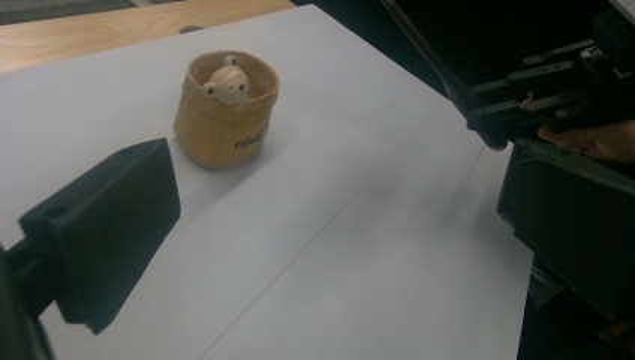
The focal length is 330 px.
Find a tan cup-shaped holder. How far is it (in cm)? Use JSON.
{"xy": [219, 129], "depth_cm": 26.1}
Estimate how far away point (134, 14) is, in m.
0.435
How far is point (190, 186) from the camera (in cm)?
28.0
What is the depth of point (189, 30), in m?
0.453
